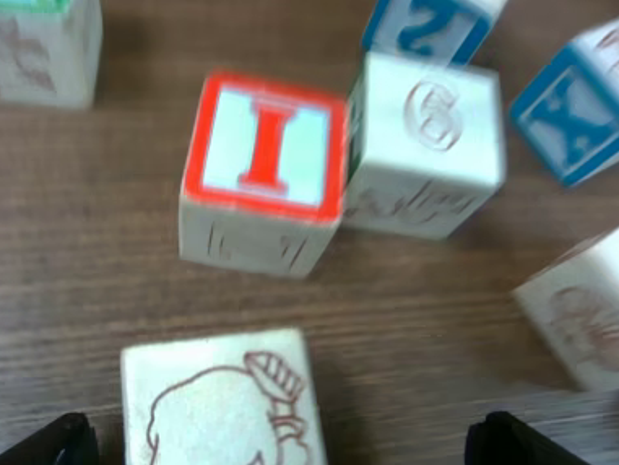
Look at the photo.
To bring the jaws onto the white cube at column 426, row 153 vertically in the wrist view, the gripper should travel 0.043 m up.
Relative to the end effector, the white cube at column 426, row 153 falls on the right.
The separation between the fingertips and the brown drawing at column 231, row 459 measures 0.019 m.
